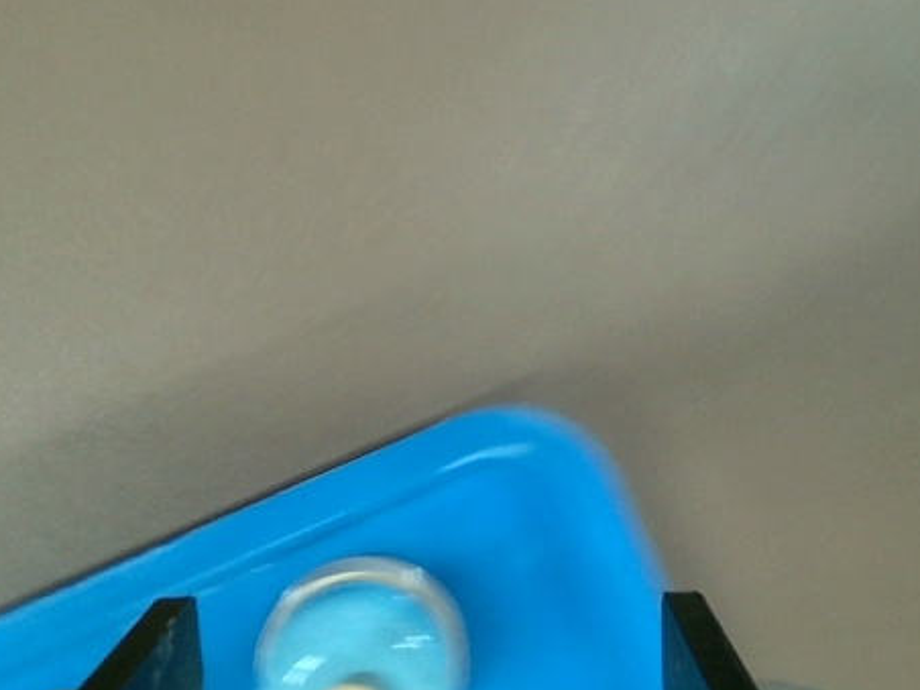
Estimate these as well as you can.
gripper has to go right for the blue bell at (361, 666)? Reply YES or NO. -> NO
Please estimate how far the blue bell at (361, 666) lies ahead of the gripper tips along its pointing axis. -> approximately 6.2 centimetres
